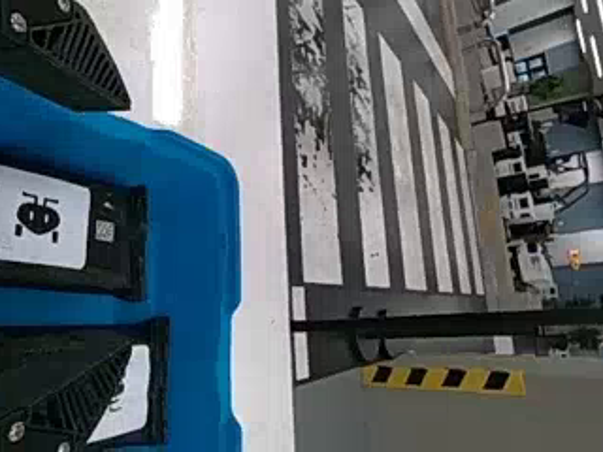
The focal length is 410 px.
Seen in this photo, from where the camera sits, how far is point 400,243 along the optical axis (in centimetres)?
322.7

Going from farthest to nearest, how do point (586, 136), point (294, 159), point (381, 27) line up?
1. point (586, 136)
2. point (381, 27)
3. point (294, 159)

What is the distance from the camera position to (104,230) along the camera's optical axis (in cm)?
27.4

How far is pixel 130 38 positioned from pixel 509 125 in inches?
299.48

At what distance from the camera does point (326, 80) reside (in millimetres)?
2550

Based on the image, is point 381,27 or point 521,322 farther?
point 381,27

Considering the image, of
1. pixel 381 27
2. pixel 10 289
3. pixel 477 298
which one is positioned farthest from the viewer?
pixel 477 298

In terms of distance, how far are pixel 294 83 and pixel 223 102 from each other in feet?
6.00

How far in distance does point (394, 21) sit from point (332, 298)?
3172mm

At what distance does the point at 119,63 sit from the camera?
34.7 cm

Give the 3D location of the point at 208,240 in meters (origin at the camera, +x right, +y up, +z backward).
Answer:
(-0.075, -0.011, -0.323)

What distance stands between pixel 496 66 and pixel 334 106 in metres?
5.57

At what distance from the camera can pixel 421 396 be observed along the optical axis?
7.055 feet

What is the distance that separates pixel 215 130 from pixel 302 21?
222.9cm

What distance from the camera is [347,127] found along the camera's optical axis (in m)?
2.71

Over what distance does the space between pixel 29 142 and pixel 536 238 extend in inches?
297.65

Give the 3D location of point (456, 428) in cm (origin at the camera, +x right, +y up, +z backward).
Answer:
(75.6, -99.2, -203.5)

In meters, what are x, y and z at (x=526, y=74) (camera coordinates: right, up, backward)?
(3.710, 2.515, -6.922)

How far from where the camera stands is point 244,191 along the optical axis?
1.526ft

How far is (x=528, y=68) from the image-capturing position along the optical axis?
6934 millimetres

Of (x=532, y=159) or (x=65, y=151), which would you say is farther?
(x=532, y=159)

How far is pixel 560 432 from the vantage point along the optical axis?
181.2 centimetres

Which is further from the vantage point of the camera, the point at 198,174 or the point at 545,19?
the point at 545,19
